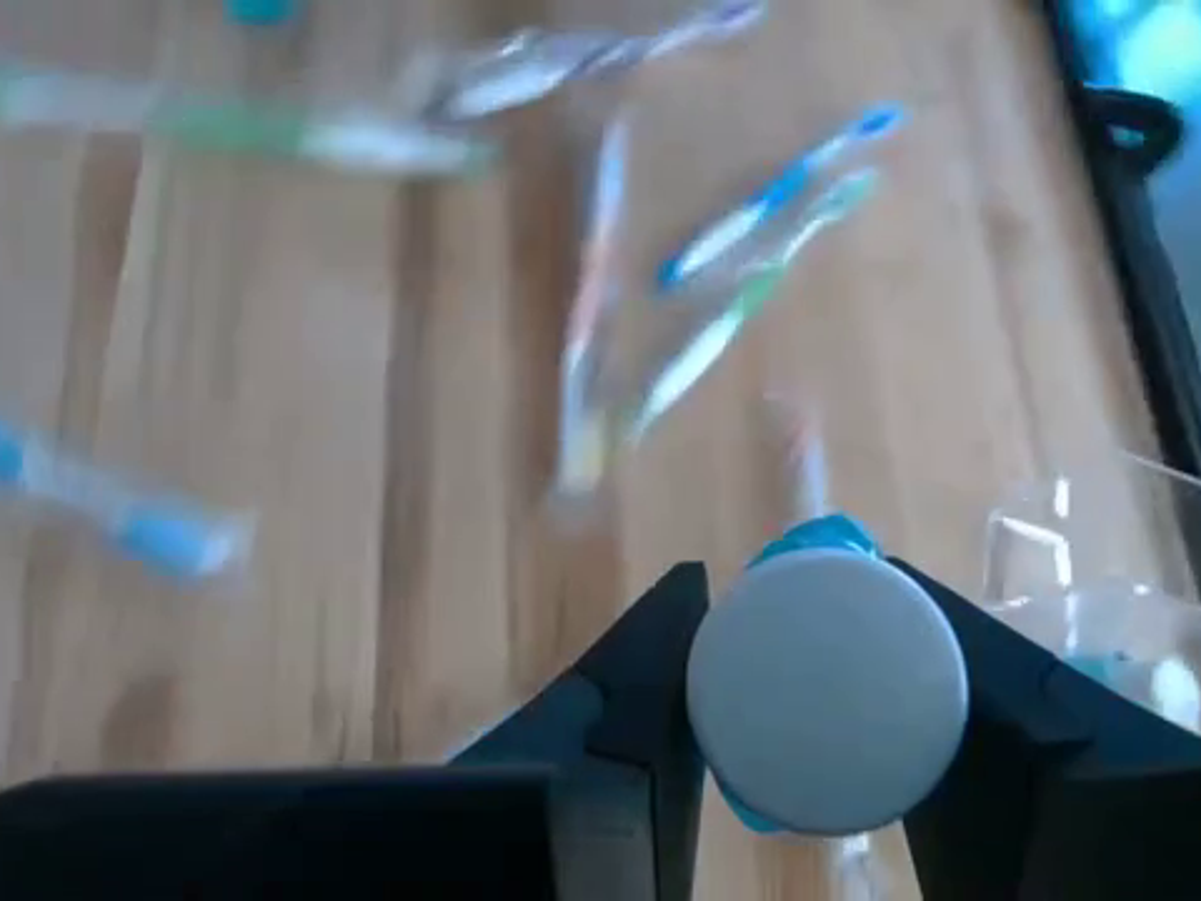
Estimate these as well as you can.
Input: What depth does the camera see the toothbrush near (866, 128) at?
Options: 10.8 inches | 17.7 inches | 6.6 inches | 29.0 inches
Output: 17.7 inches
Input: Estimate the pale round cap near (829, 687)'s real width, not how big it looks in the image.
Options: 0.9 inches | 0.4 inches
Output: 0.9 inches
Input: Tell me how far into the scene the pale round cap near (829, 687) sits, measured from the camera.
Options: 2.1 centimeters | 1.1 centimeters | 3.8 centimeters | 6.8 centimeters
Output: 6.8 centimeters
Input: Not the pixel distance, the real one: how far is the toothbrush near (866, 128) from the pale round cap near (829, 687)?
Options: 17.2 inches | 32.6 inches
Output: 17.2 inches
